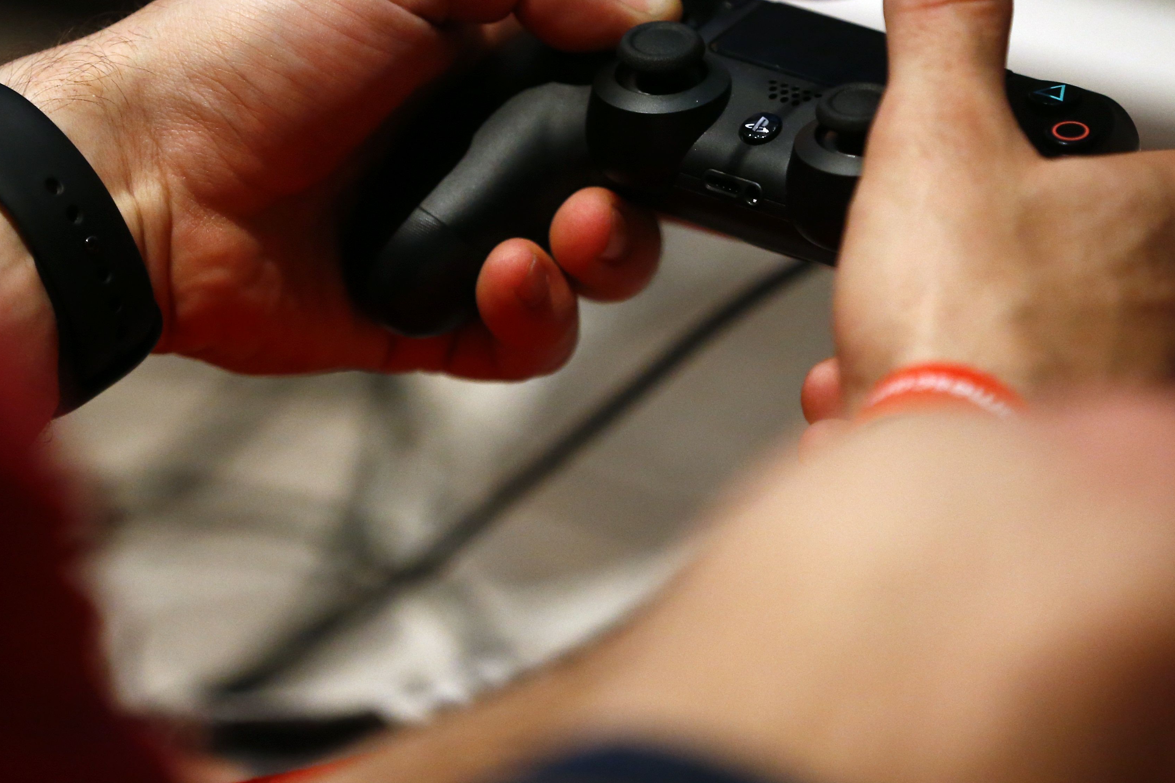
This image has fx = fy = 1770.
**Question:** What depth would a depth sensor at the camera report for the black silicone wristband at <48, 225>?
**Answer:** Its depth is about 341 millimeters.

